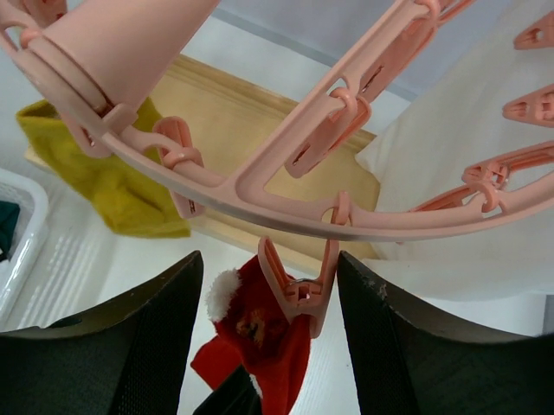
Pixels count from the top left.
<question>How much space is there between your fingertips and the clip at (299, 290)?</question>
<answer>2.0 cm</answer>
